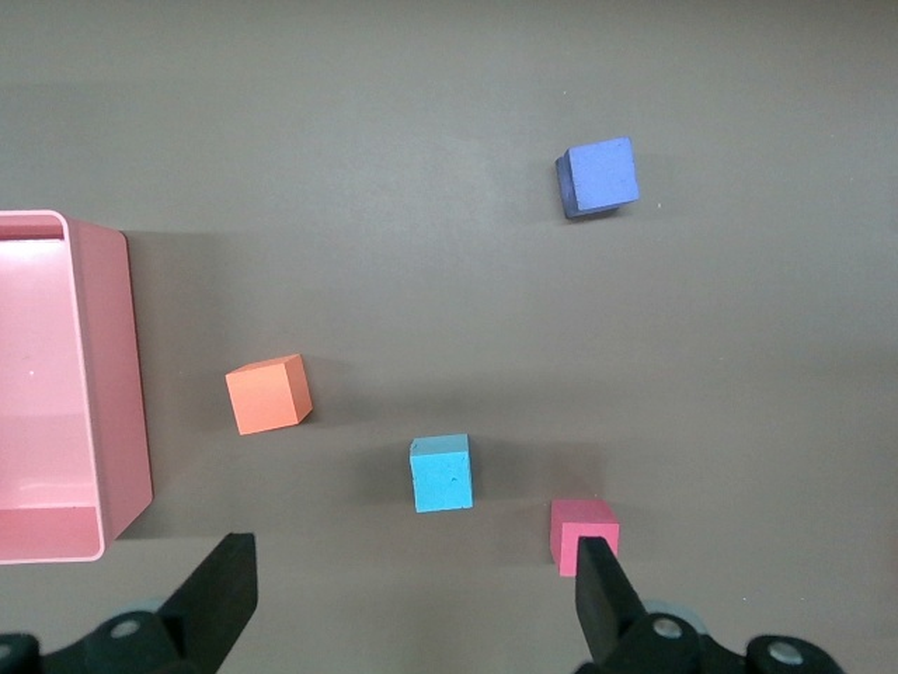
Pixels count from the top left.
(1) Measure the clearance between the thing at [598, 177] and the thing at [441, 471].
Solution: ~244 millimetres
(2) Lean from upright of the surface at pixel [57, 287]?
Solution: ~90 deg
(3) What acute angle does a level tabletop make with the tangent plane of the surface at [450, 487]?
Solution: ~1 deg
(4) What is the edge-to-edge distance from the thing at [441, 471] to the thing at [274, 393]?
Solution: ~110 millimetres
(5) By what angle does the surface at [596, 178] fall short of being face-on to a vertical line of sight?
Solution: ~3 deg
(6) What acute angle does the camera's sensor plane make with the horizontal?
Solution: ~7 deg
